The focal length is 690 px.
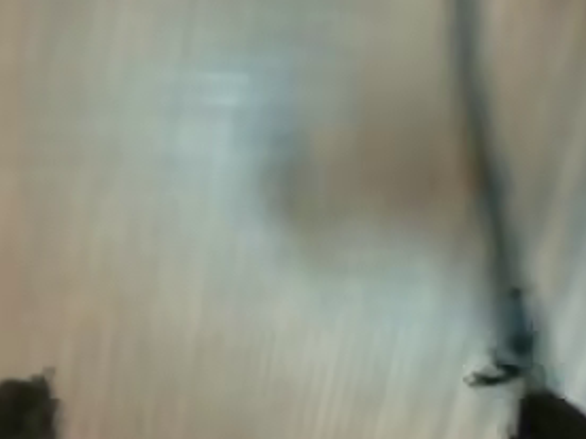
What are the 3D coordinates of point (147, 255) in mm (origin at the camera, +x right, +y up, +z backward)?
(-40, -10, -192)

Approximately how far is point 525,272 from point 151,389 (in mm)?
109

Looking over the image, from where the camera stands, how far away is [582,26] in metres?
0.153

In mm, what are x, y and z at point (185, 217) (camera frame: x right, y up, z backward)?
(-29, 1, -186)

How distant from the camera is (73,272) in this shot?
0.198 m

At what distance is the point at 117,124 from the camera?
7.22 inches

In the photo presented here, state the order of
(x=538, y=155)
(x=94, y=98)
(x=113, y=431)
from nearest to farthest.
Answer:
1. (x=538, y=155)
2. (x=94, y=98)
3. (x=113, y=431)

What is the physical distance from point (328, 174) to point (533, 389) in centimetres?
7.6

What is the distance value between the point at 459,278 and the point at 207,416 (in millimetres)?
82

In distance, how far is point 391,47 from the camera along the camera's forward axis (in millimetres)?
163

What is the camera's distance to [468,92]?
0.162 m

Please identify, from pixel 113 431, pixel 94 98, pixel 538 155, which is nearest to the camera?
pixel 538 155

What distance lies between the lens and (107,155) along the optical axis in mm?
186

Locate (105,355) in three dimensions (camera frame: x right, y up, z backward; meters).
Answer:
(-0.055, -0.039, -0.203)

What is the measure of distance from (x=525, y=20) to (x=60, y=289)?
145 millimetres

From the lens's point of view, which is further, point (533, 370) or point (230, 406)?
point (230, 406)

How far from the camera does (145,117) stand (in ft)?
0.595

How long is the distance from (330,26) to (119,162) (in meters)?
0.068

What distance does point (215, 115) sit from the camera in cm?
17.7

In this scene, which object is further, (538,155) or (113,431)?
(113,431)

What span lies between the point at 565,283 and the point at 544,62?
54 millimetres

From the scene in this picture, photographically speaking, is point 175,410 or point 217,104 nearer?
point 217,104

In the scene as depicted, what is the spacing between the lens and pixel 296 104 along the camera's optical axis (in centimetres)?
17.2
